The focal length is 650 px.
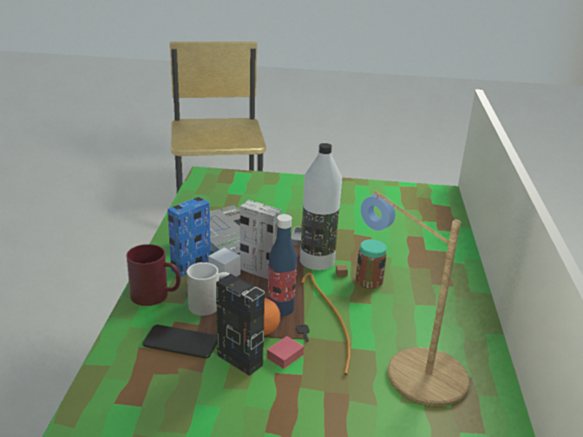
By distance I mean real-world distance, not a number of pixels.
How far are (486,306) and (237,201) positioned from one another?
772mm

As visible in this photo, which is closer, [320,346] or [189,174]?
[320,346]

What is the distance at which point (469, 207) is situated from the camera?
1.875 metres

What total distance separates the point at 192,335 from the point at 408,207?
2.745 feet

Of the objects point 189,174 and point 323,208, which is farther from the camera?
point 189,174

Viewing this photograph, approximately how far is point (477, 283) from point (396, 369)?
41.2 centimetres

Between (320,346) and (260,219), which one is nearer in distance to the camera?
(320,346)

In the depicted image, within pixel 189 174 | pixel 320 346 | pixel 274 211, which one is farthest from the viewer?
pixel 189 174

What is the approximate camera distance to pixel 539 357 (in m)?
1.179

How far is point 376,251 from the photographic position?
1499 mm

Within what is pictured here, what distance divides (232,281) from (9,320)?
1.683m

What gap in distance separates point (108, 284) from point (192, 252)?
1372 millimetres

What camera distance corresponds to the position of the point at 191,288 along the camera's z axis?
140.0 cm

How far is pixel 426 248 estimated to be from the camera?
1722 millimetres

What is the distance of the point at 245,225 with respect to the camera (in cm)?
152.1

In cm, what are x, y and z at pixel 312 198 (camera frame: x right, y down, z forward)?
(4.9, -4.7, 151.8)

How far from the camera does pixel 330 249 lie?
1.586 metres

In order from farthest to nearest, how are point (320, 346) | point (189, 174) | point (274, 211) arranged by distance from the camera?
point (189, 174)
point (274, 211)
point (320, 346)

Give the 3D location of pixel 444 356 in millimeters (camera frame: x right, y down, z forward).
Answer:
(308, 279, 1322)

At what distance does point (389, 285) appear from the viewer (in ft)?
5.125

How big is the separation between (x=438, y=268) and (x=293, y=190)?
1.799 ft

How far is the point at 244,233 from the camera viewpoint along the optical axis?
5.035ft

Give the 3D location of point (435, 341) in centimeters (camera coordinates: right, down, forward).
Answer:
(27.0, 23.1, 123.2)
